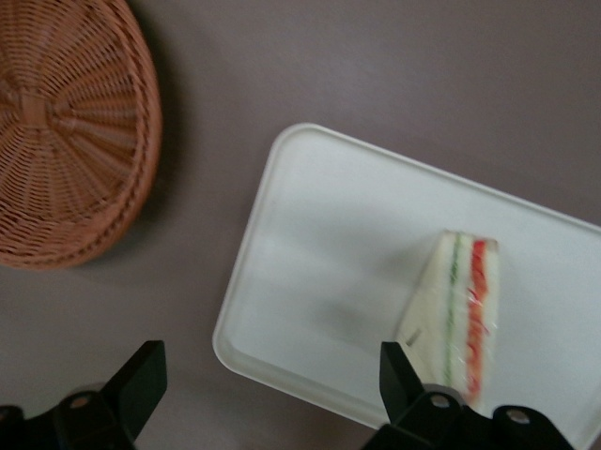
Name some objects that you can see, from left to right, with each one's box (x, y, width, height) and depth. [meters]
1. brown wicker basket: [0, 0, 162, 269]; 0.342 m
2. white tray: [213, 124, 388, 325]; 0.344 m
3. sandwich: [396, 231, 103, 177]; 0.274 m

